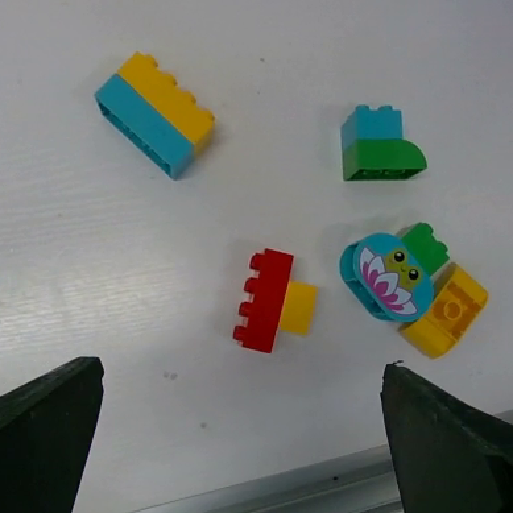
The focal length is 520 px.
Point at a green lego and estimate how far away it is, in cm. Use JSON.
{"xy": [369, 158], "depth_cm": 33.1}
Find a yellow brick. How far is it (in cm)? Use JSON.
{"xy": [152, 83], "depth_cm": 31.2}
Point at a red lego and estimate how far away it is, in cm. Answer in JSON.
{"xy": [261, 310], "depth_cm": 32.3}
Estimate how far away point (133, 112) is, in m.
0.310
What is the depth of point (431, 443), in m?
0.106
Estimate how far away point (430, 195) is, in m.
0.370
